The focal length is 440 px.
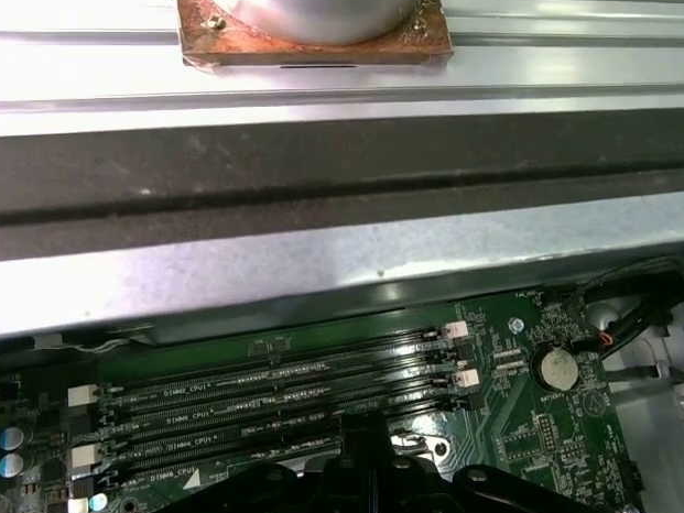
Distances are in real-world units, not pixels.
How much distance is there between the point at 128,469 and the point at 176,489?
2.0cm

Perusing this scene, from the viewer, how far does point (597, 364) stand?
218 millimetres

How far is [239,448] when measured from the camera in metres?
0.172

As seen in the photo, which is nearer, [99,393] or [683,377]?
[99,393]

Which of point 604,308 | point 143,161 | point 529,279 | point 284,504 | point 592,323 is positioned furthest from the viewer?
point 604,308

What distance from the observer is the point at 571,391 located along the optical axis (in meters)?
0.211

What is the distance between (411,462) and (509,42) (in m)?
0.282

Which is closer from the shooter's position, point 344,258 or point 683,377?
point 344,258

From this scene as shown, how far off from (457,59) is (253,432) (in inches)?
9.68

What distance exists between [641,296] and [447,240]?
0.258 metres

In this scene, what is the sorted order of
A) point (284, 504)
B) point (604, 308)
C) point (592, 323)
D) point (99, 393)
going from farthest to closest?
point (604, 308), point (592, 323), point (99, 393), point (284, 504)

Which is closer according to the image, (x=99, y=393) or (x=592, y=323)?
(x=99, y=393)

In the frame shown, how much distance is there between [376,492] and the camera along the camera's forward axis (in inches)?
3.94

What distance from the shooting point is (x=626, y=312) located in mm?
244

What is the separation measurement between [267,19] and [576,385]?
245 mm

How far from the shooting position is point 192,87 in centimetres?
23.2

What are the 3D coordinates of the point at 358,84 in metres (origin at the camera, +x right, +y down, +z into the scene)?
(0.010, -0.101, 0.256)

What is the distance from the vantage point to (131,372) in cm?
17.0

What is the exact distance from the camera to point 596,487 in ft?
0.662

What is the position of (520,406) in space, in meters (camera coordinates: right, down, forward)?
(0.084, 0.070, 0.203)

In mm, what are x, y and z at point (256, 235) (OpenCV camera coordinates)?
(-9, -2, 44)

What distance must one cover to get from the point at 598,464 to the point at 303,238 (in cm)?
22.7

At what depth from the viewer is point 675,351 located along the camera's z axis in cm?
24.6
